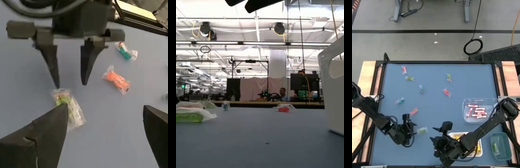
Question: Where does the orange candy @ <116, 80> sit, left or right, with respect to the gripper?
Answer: right

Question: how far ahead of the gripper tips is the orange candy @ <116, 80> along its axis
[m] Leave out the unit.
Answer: 0.224

